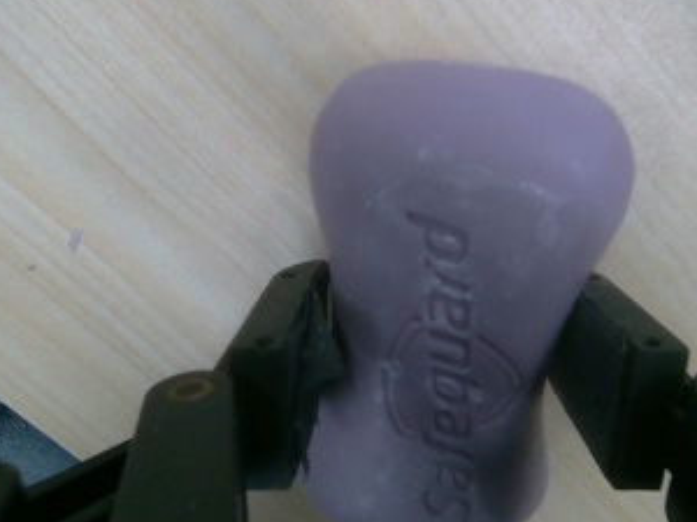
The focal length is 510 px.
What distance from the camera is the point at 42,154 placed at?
0.112m

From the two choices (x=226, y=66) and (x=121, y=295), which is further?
(x=121, y=295)

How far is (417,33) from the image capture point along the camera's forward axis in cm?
9.2

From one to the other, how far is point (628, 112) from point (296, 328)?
0.241 ft

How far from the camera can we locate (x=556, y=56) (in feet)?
0.295

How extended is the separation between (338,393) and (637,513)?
3.77 inches

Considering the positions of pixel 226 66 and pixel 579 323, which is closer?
pixel 579 323

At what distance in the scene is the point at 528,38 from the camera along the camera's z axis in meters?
0.089

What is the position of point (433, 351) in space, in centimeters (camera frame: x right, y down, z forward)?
(1.2, 1.3, 7.2)

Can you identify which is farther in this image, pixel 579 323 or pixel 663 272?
pixel 663 272

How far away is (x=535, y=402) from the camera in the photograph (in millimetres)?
78

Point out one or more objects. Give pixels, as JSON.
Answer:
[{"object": "purple soap bar", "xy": [472, 205]}]

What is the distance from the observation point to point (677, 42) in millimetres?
86

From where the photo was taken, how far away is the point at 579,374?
0.077 meters

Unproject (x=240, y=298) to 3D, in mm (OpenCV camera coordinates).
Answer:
(-24, 9, 118)

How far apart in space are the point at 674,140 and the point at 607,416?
2.25 inches

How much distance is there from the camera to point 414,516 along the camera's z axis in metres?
0.079

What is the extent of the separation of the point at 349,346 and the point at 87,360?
0.273 feet
